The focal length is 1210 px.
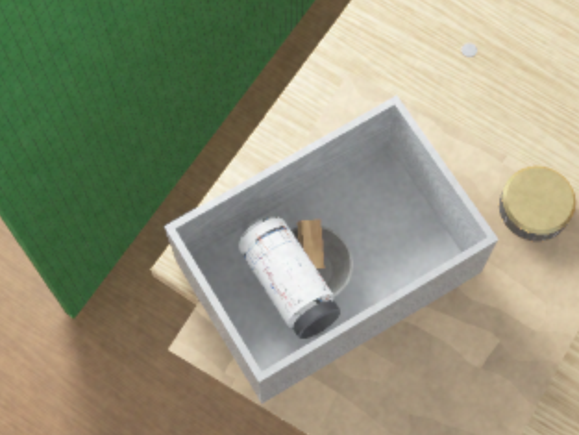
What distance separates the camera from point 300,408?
1371mm

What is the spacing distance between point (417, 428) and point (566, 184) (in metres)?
0.334

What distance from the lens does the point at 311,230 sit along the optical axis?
4.540ft

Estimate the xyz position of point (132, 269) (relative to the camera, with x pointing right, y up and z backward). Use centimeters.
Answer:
(-29.2, -9.6, -224.9)

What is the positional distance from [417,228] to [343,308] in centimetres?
13.2

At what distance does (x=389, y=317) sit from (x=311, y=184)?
0.197m

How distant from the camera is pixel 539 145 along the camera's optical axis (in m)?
1.479

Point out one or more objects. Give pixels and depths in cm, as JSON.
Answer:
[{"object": "jar", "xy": [289, 276], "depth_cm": 132.1}, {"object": "block", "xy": [311, 241], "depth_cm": 138.3}]

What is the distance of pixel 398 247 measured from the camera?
143.2 centimetres

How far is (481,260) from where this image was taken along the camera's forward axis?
1.360 metres

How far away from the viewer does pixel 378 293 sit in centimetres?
141.3

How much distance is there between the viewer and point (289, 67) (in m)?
2.386

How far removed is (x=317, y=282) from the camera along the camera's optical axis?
4.345 ft

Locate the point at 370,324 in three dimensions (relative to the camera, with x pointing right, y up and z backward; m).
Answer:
(0.089, -0.117, -1.328)
